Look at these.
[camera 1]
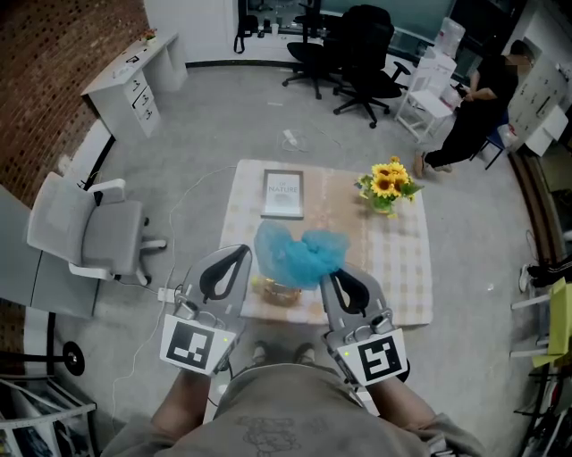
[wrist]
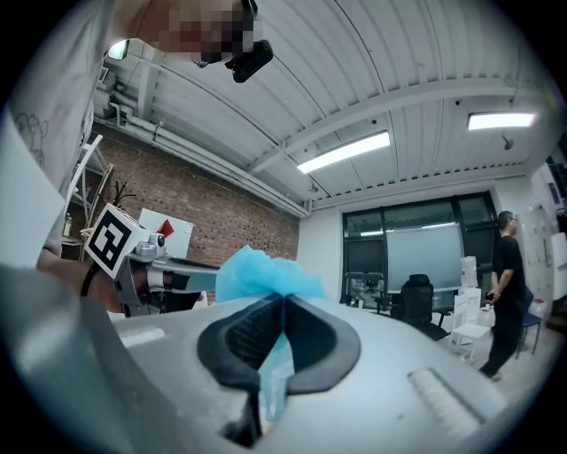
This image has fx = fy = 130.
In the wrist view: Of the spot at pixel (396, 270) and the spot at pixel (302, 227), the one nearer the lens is the spot at pixel (396, 270).
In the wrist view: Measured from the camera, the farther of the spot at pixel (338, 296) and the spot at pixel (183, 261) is the spot at pixel (338, 296).
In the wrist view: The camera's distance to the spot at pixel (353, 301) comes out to 2.6m.
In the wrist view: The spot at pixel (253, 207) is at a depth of 2.6m.
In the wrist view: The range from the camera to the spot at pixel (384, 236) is 2.5m.
